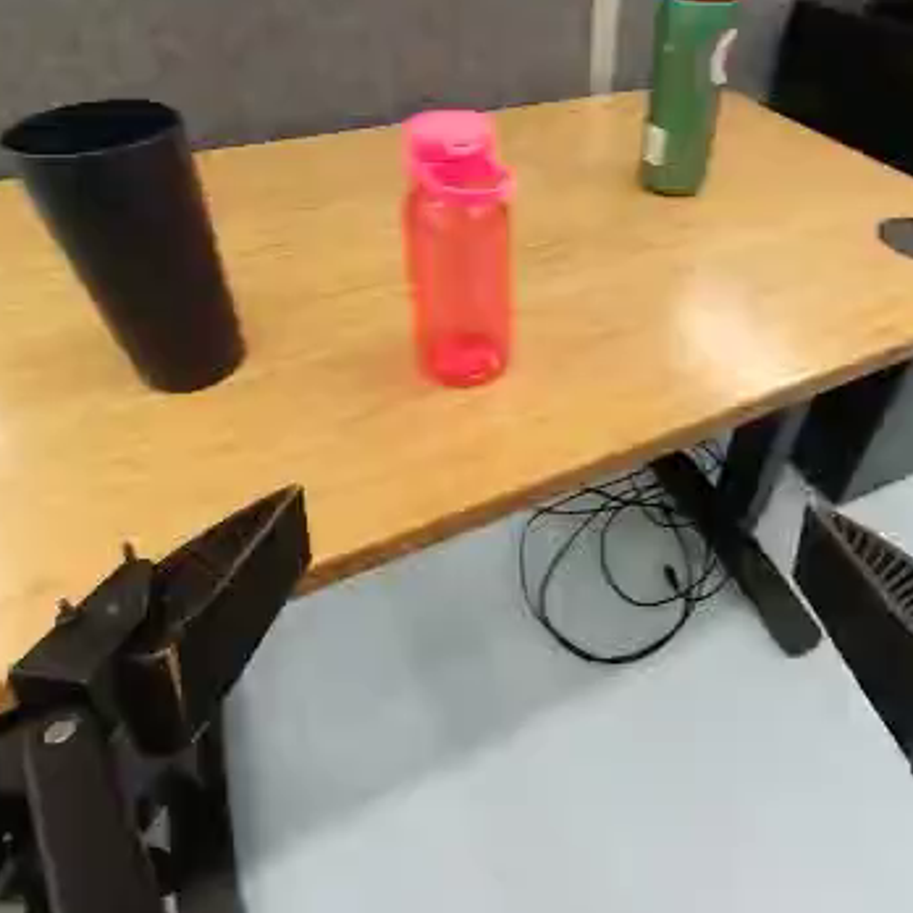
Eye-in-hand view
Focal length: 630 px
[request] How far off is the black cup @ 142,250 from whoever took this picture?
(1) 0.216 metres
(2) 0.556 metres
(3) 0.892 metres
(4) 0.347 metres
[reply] 4
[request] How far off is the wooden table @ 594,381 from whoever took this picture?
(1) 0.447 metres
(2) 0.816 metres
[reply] 1
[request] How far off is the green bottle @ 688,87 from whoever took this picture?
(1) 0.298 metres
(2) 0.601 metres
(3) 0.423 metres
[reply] 2
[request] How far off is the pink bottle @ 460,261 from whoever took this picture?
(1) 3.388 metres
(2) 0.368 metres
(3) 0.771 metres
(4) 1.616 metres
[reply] 2
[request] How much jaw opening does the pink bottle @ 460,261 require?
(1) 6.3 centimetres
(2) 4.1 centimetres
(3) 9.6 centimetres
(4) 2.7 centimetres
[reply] 1
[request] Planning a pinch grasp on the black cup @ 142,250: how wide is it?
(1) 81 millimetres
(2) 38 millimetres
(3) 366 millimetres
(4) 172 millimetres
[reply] 1
